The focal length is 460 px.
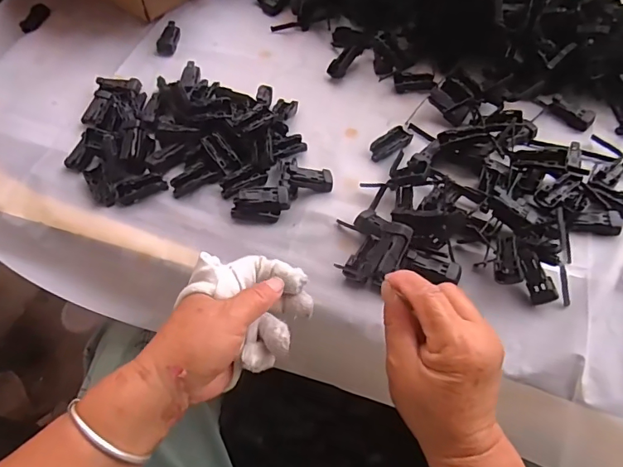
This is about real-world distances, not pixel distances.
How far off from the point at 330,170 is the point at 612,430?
0.321 metres

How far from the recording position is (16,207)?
0.456 m

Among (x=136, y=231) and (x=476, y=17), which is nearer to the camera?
(x=136, y=231)

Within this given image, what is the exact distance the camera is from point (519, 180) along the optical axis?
1.438 ft

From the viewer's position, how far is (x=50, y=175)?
18.61 inches

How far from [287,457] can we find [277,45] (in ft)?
1.574

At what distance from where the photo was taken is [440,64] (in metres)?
0.545

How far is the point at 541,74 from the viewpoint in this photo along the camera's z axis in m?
0.503

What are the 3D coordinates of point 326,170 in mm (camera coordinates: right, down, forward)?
(15, -62, 460)

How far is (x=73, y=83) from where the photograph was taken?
0.552 m

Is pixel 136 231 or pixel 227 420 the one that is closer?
pixel 136 231

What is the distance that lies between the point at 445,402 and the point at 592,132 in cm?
37.1

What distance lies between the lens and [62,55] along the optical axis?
0.581 m

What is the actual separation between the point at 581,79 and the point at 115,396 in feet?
1.771

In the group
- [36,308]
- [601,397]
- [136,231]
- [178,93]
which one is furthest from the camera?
[36,308]

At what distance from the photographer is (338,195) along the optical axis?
458mm

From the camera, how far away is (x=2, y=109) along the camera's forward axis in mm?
515

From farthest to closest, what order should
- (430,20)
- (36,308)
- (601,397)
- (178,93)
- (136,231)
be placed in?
(36,308) > (430,20) > (178,93) > (136,231) > (601,397)

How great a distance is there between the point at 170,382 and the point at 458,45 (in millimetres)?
470

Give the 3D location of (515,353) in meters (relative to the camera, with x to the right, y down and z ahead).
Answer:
(0.166, 0.098, 0.375)

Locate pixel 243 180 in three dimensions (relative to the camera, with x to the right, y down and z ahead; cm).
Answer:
(-6.7, -5.2, 45.8)

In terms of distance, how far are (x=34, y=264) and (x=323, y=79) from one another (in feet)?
1.203

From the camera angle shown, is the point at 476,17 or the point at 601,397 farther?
the point at 476,17
